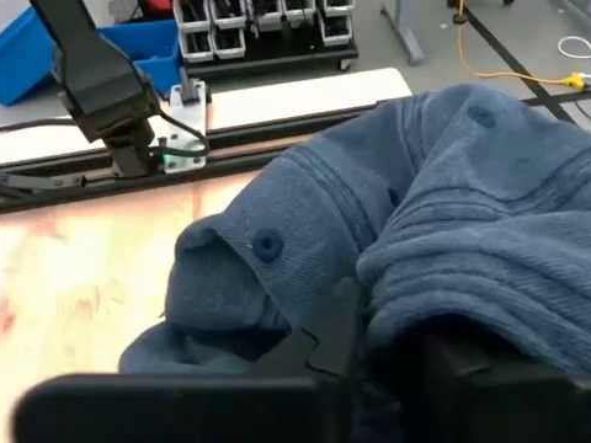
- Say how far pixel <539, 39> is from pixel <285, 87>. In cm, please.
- 230.3 centimeters
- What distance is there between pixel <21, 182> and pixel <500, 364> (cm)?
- 57.6 centimeters
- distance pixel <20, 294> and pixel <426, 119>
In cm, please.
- 47.7 centimeters
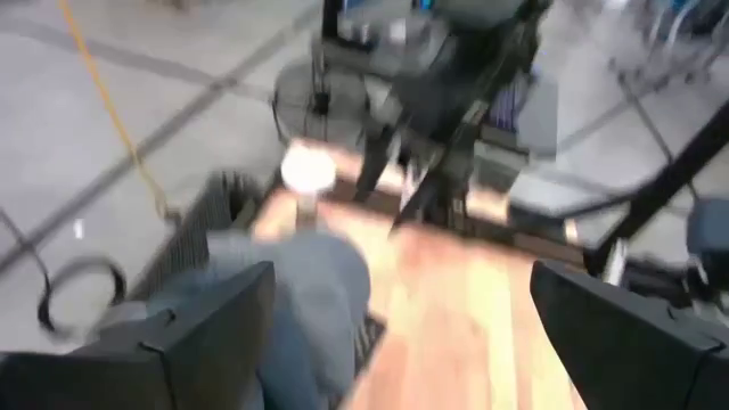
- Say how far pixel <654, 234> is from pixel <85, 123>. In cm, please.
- 357.4 centimeters
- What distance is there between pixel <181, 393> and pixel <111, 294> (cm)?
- 167.7 centimeters
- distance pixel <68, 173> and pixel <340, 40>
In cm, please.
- 166.6 centimeters
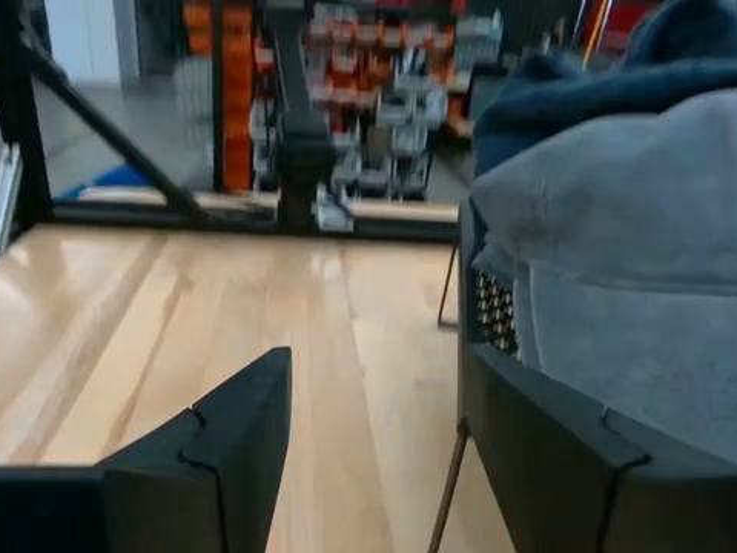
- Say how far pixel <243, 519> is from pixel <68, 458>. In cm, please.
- 34.0 centimeters
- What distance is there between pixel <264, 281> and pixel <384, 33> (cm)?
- 195.1 centimeters
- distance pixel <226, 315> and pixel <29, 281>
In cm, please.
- 23.4 centimeters
